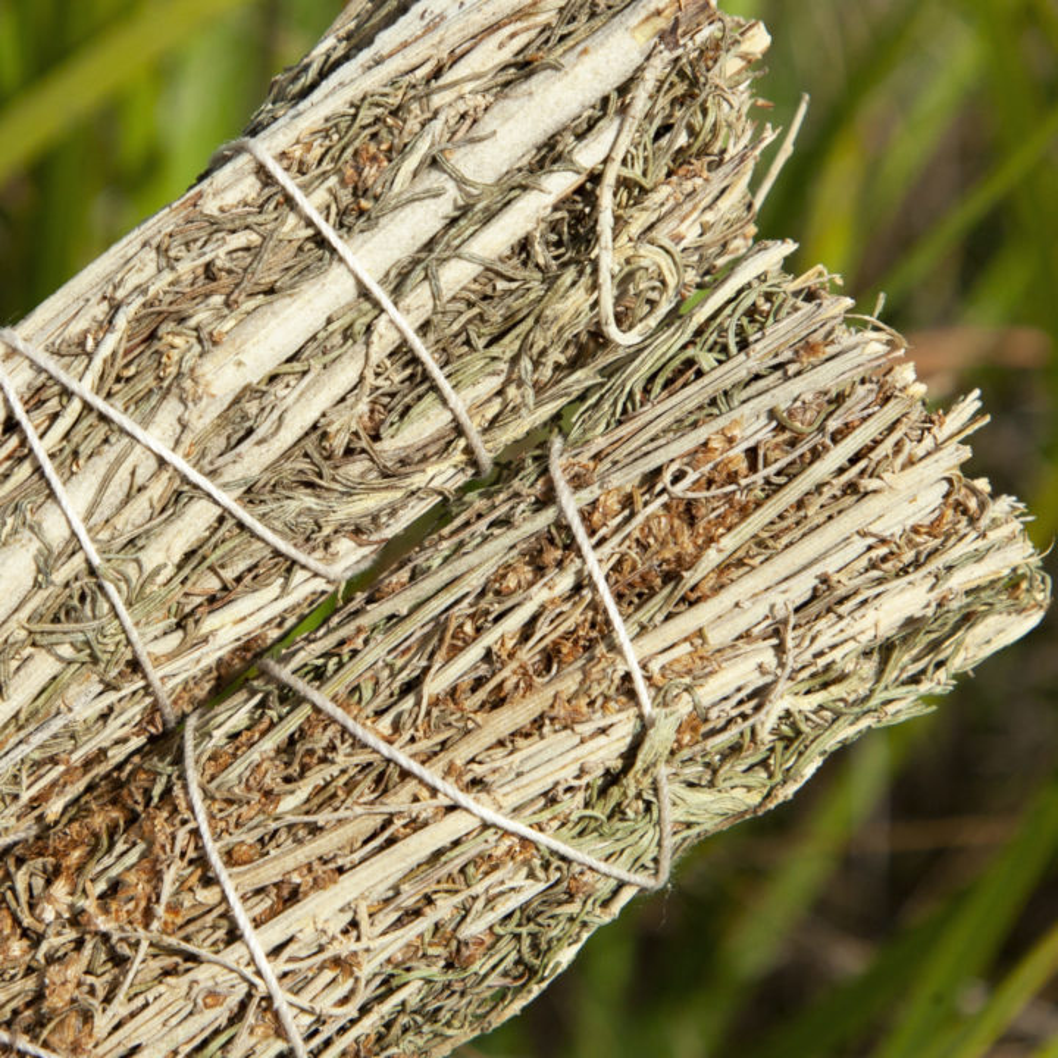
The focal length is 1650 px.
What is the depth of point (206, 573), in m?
0.13
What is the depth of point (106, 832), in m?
0.13
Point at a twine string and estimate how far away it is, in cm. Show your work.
Pixel: (625, 645)
Opposite edges: (559, 434), (664, 883)
Size in pixels = sqrt((664 - 559)**2 + (883 - 434)**2) = 461 px
Actual size ~ 3.6 cm
Distance = focal length * actual size / size in pixels = 1650 * 3.6 / 461 = 12.9 cm
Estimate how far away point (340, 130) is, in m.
0.13
